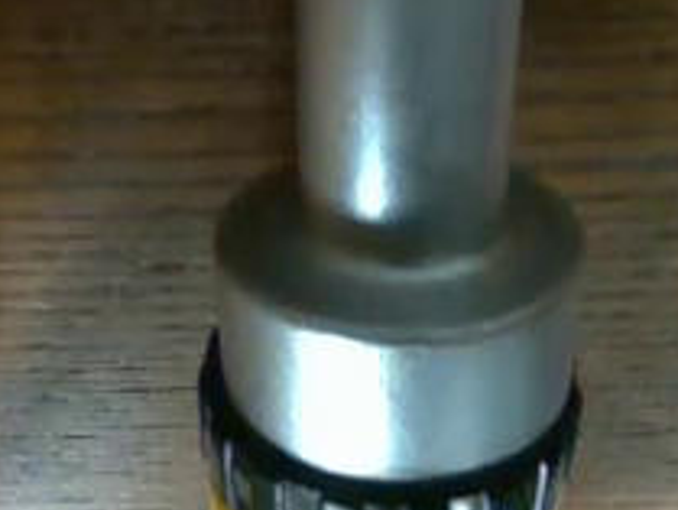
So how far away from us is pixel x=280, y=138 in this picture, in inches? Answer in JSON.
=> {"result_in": 3}
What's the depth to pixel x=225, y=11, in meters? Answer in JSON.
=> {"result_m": 0.07}
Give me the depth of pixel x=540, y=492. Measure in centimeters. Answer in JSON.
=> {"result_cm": 6}
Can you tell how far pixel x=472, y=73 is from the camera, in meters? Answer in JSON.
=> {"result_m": 0.05}
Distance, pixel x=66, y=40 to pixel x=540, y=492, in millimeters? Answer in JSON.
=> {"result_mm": 42}
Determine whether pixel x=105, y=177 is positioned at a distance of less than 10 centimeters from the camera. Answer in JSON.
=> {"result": true}
